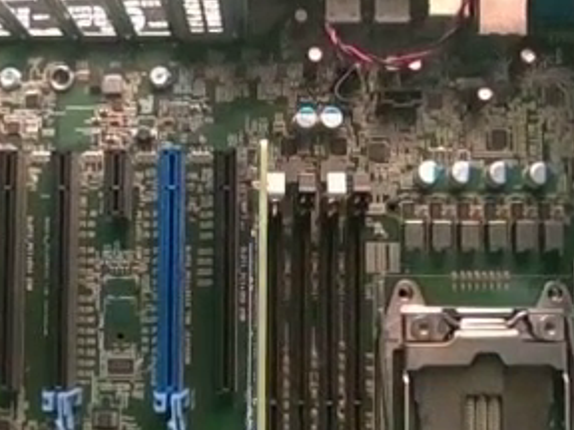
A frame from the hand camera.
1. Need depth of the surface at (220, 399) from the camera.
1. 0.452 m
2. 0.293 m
2
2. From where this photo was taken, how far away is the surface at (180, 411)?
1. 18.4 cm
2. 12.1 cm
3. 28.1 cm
3
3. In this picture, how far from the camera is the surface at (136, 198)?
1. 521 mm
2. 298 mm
2
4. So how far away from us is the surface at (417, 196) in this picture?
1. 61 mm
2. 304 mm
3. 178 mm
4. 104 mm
2
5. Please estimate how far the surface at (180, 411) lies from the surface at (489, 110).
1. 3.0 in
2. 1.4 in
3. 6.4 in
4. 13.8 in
3
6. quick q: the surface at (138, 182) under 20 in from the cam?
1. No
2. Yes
2
